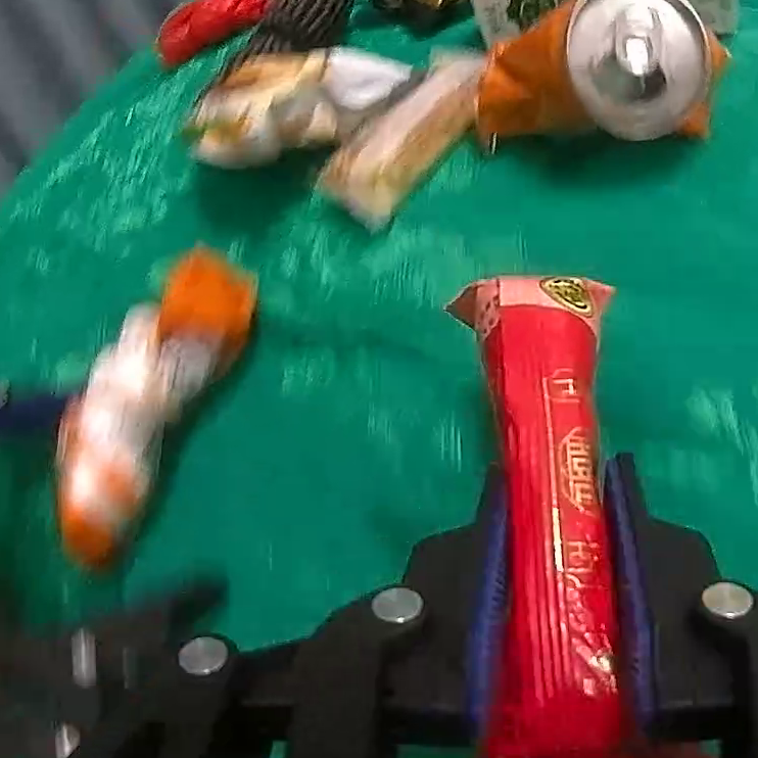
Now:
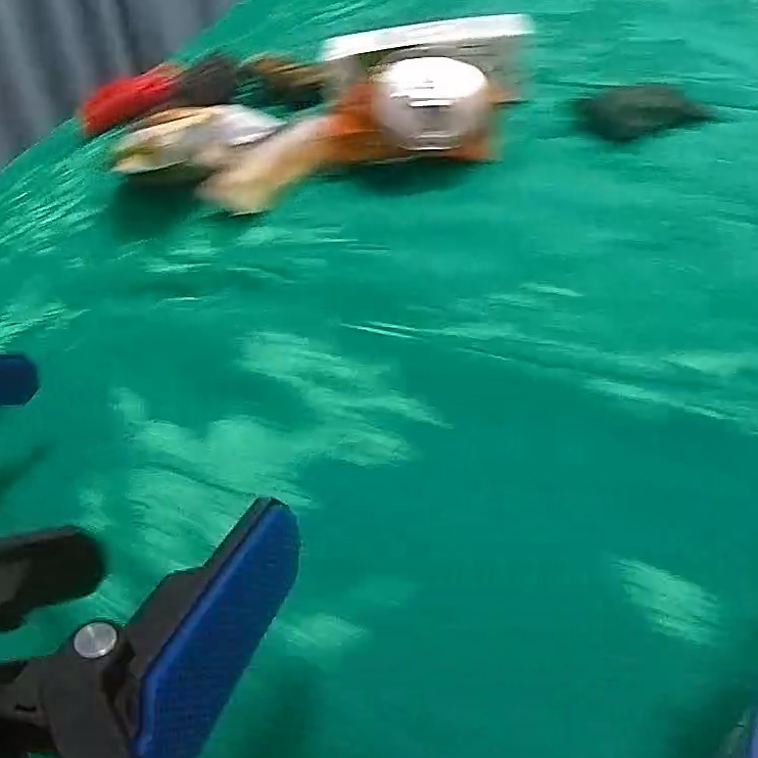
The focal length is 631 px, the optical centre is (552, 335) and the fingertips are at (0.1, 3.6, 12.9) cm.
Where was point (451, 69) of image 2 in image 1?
[657, 17]
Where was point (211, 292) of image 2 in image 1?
[339, 353]
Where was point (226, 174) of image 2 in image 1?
[338, 158]
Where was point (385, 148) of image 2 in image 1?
[566, 123]
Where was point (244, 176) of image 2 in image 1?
[365, 166]
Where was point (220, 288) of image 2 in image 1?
[351, 348]
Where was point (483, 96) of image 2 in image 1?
[697, 50]
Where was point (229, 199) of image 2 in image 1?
[346, 199]
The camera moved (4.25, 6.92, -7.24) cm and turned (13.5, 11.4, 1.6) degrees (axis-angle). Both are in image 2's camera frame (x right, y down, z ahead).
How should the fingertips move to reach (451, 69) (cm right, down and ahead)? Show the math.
Match in image 1: (657, 17)
Lens distortion: large, but it mostly cancels out here
With the camera's turn undone = (657, 17) rotated by (-13.5, -11.4, -1.6) degrees = (520, 188)
Disparity in y = 188 - 69 = 119 px
Pixels from centre = 188 - 335 = -147 px
Depth = (focal length * move down - pixels from centre * move ahead) / disparity = (631 * 6.92 - (-147) * (-7.24)) / 119 = (4366.52 - 1064.28) / 119 = 3302.24 / 119 = 27.7 cm
Right of the camera ~ -4.8 cm
Down from the camera ~ -12.6 cm
From the fingertips = (right, down, depth) - fingertips = (-4.8, -12.6, 27.7) - (0.1, 3.6, 12.9) = (-4.9, -16.2, 14.8) cm
Would closing now pinch that exact spot? no
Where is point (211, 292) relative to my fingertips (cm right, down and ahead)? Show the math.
Match in image 1: (339, 353)
Lens distortion: large, but it mostly cancels out here
With the camera's turn undone = (339, 353) rotated by (-13.5, -11.4, -1.6) degrees = (177, 524)
Disparity in y = 524 - 292 = 232 px
Pixels from centre = 524 - 335 = 189 px
Depth = (focal length * move down - pixels from centre * move ahead) / disparity = (631 * 6.92 - 189 * (-7.24)) / 232 = (4366.52 - (-1368.36)) / 232 = 5734.88 / 232 = 24.7 cm
Right of the camera ~ -14.9 cm
Down from the camera ~ -1.9 cm
From the fingertips = (right, down, depth) - fingertips = (-14.9, -1.9, 24.7) - (0.1, 3.6, 12.9) = (-15.0, -5.5, 11.8) cm
Would closing now pinch that exact spot? no
